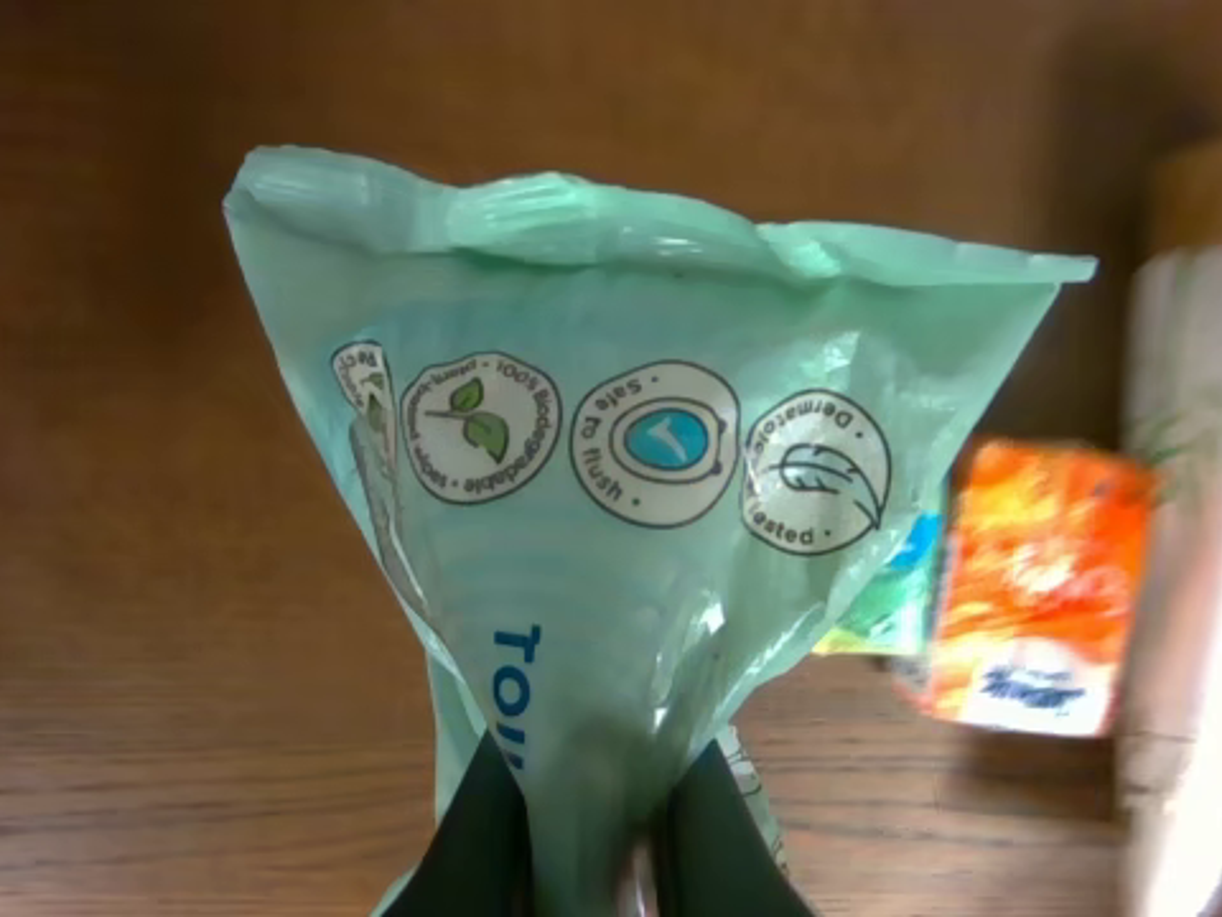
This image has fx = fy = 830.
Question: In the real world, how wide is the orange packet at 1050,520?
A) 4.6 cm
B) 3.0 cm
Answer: A)

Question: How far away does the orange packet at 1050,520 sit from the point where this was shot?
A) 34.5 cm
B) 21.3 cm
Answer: B)

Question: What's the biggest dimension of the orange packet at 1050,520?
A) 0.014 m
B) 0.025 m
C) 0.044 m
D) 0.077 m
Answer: D)

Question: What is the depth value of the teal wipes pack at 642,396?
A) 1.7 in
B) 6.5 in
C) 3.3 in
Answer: C)

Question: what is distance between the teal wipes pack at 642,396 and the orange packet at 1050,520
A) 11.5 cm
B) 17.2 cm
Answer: B)

